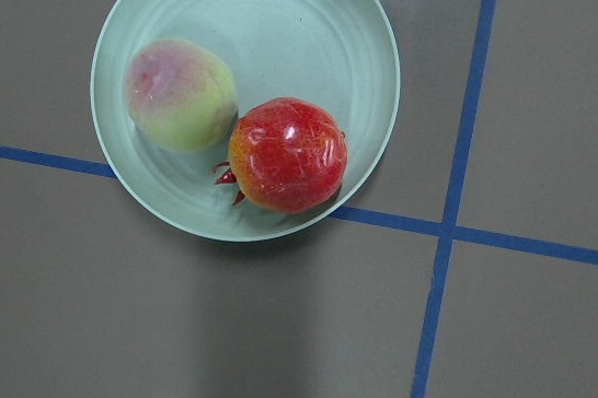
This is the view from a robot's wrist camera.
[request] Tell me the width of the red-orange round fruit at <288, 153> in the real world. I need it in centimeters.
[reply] about 7.7 centimeters
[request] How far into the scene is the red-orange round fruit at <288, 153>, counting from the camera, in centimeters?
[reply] about 31.3 centimeters
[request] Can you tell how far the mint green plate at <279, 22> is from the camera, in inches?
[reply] about 15.2 inches
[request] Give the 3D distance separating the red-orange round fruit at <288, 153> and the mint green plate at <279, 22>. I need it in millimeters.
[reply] about 129 millimeters
